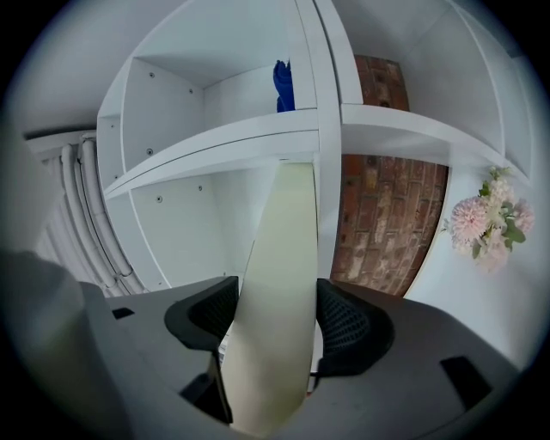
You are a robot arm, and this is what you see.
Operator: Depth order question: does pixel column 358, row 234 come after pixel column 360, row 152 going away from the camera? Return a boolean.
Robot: True
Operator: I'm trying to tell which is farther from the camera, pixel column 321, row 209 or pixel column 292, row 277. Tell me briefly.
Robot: Pixel column 321, row 209 is the farther one.
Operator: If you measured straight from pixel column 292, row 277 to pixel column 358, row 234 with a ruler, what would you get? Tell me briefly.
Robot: Straight line: 42.3 cm.
